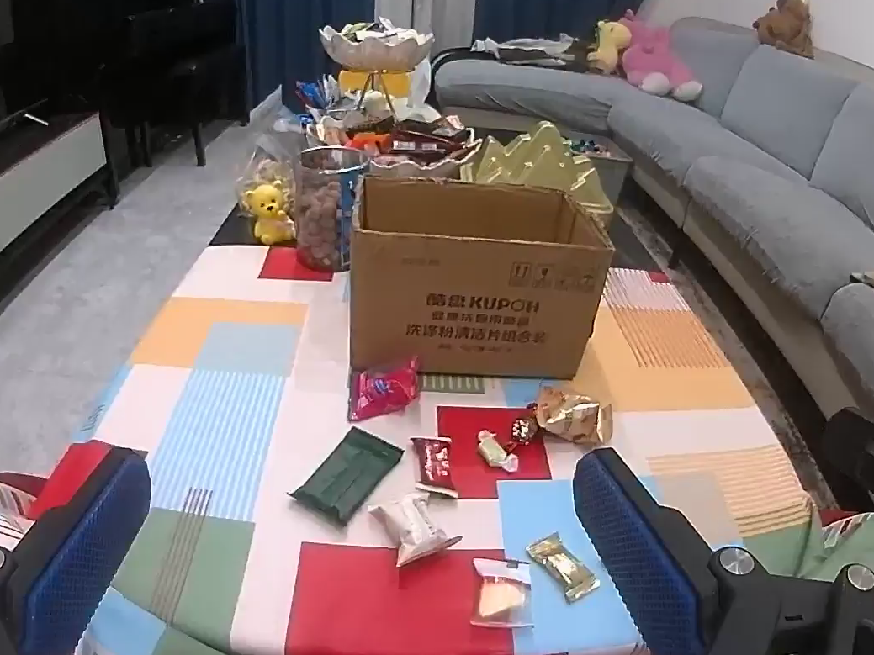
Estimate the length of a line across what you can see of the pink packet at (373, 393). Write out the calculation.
Physical span ≈ 6.5 cm
Endpoints: (348, 398), (419, 385)
Apparent span = sqrt((419 - 348)^2 + (398 - 385)^2) = 72 px
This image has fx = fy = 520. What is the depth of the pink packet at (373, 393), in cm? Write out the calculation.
Depth = focal length * physical span / apparent span = 520 * 6.5 / 72 = 46.9 cm
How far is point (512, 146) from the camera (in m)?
0.644
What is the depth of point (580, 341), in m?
0.466
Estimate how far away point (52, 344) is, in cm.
115.5
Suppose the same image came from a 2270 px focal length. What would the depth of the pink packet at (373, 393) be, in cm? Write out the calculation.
Depth = focal length * physical span / apparent span = 2270 * 6.5 / 72 = 204.9 cm
